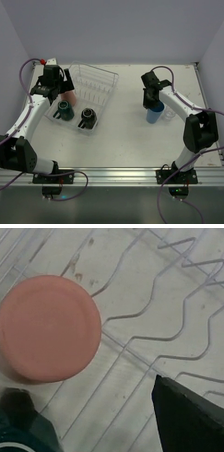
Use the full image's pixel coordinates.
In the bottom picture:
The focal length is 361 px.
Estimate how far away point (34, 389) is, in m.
0.35
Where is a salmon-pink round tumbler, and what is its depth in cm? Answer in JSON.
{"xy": [46, 327], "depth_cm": 19.8}
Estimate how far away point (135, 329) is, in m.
0.37
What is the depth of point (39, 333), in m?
0.20
